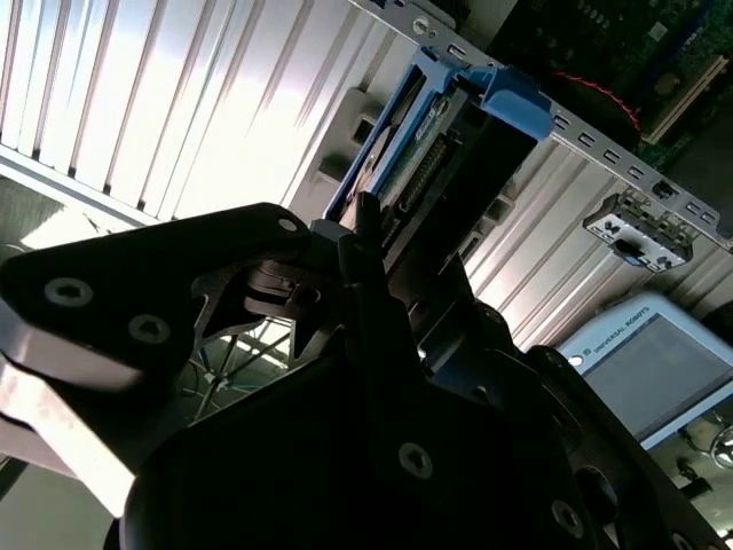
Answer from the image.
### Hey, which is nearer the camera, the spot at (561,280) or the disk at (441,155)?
The disk at (441,155)

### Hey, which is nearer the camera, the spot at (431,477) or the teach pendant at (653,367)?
The spot at (431,477)

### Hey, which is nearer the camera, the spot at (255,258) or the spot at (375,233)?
The spot at (255,258)

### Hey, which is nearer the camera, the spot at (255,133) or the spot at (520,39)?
The spot at (520,39)

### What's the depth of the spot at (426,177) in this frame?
5.3 inches

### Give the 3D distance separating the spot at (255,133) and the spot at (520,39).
10.6 inches

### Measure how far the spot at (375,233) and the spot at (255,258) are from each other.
1.5 inches

